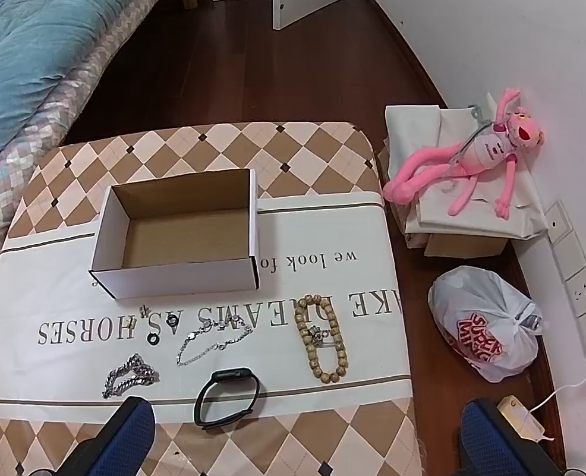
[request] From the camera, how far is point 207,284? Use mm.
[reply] Its depth is about 390 mm.
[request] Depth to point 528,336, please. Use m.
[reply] Its depth is about 0.671 m.
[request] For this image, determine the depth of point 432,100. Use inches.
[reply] Estimated at 52.1 in.
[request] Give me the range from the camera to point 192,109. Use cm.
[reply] The camera is 130.4 cm from point 192,109.
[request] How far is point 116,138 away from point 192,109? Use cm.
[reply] approx 81.5 cm
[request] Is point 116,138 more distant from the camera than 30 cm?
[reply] yes
